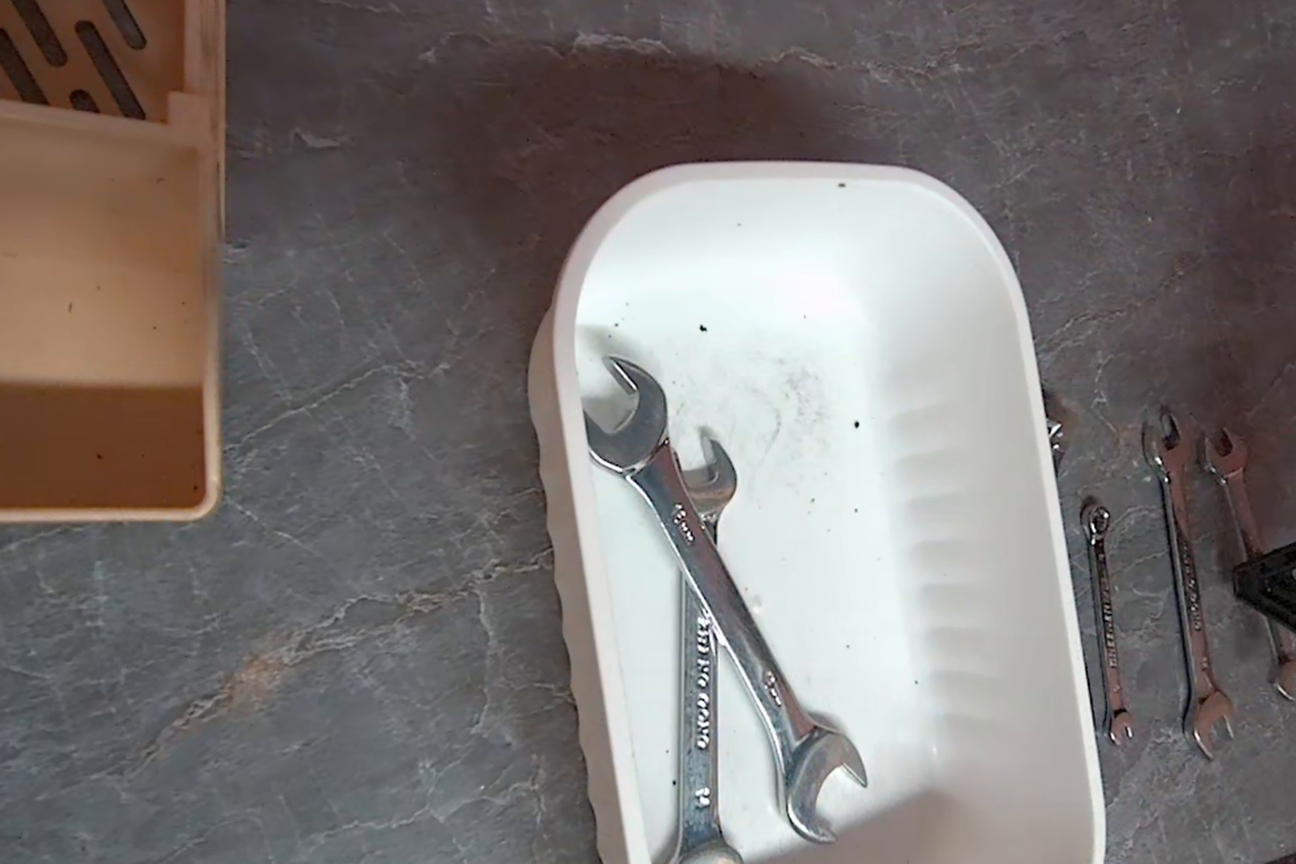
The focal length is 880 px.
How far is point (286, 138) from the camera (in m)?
0.252
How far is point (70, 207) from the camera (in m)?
0.183
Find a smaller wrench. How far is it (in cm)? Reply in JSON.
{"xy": [1169, 450], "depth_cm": 41.5}
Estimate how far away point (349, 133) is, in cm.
26.0
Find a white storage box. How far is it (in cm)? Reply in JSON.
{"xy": [812, 298], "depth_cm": 32.8}
